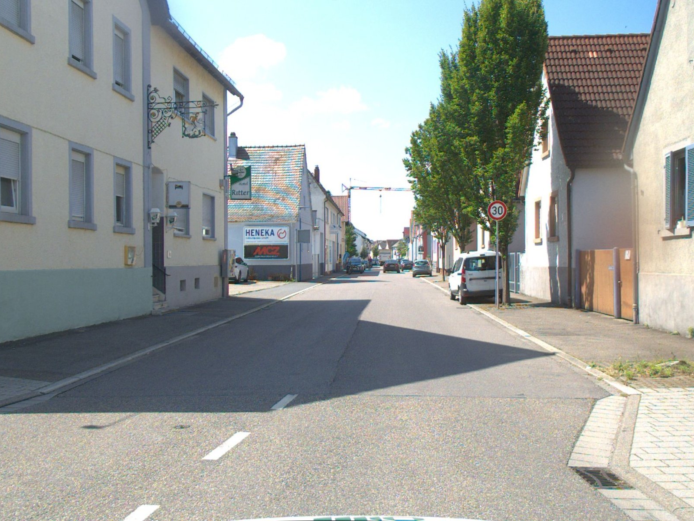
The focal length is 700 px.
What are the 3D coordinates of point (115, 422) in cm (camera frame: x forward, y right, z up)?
(691, -230, -153)

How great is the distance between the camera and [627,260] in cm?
1748

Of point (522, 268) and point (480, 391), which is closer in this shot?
point (480, 391)

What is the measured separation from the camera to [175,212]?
21.1 metres

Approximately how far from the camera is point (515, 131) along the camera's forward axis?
67.6ft

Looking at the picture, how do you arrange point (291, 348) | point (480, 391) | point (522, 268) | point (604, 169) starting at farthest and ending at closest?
1. point (522, 268)
2. point (604, 169)
3. point (291, 348)
4. point (480, 391)

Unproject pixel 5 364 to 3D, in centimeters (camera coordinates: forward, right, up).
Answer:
(1042, -514, -149)

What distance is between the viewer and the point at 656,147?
15257 millimetres

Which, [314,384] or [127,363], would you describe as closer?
[314,384]

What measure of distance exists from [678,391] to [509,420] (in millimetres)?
2545

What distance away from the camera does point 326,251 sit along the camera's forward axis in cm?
6909

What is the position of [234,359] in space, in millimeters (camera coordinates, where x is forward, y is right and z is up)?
(11212, -1817, -1507)

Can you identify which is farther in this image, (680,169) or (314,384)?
(680,169)

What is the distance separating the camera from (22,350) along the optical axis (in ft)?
39.1

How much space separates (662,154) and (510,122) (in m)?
6.27

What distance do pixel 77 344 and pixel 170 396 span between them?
17.6ft

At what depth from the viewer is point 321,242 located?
211 ft

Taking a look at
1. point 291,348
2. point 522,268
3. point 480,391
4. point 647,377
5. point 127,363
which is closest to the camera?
point 480,391

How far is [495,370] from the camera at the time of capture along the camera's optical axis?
10.0 metres

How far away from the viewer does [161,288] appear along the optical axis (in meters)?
20.9

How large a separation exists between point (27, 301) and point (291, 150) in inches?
1528

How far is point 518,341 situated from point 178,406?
782cm

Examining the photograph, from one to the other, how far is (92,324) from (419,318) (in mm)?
8252
